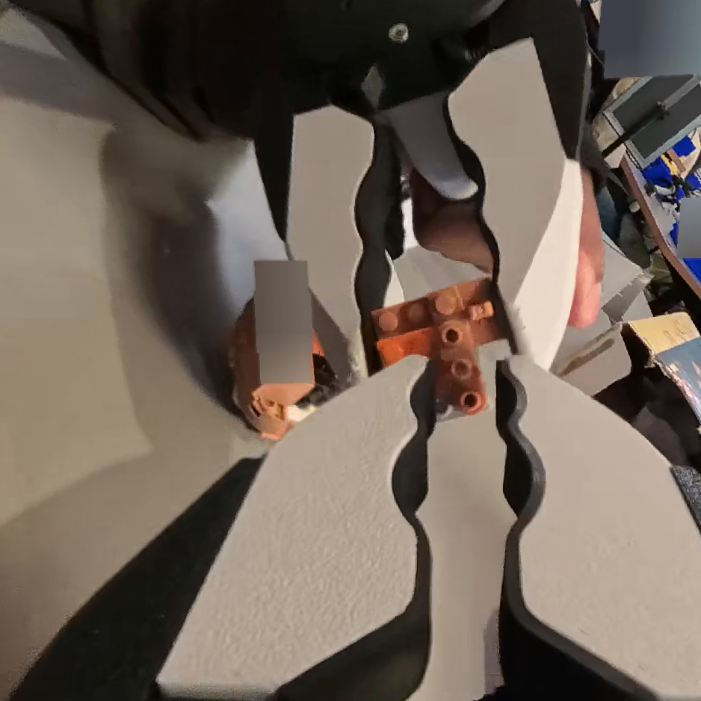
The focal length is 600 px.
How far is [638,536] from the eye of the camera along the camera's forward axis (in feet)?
0.244

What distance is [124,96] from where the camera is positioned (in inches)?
12.32

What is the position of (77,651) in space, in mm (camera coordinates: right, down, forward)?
(-29, 33, 71)

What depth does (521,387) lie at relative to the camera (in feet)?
0.359

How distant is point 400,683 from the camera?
0.073 meters

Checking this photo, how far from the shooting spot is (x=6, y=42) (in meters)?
0.282

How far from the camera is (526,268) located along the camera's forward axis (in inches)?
5.52

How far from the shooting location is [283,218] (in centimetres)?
17.9

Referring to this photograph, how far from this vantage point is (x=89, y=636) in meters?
0.073

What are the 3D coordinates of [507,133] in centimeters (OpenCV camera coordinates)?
(4.2, -5.6, 15.5)

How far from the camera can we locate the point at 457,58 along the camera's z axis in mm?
172

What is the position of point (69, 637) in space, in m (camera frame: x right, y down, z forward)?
(-0.030, 0.032, 0.073)

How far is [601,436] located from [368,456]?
0.129ft
